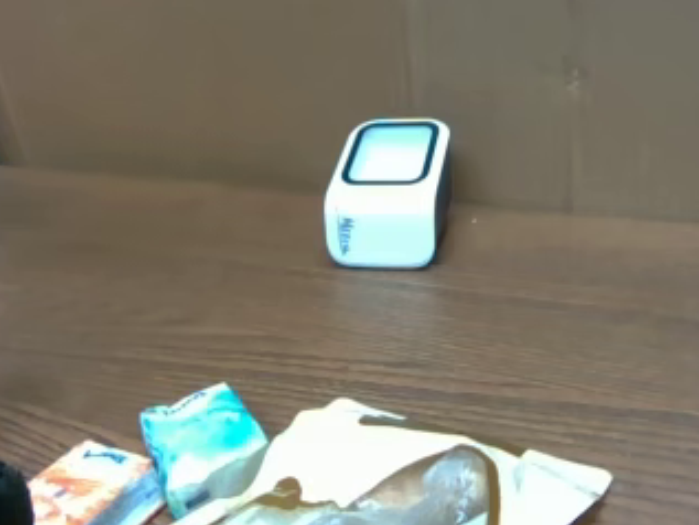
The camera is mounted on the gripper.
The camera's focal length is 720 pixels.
Looking through the camera, pixel (x=530, y=437) is about 0.377 metres away.
In camera coordinates, pixel (x=373, y=193) has a depth of 0.558 metres.
The Euclidean distance from pixel (x=530, y=437) to pixel (x=162, y=325) measures 0.287 metres.
Between pixel (x=638, y=479) and pixel (x=490, y=259), the lens is nearest to pixel (x=638, y=479).
The z-distance from the camera to pixel (x=109, y=23) is 0.829 metres.
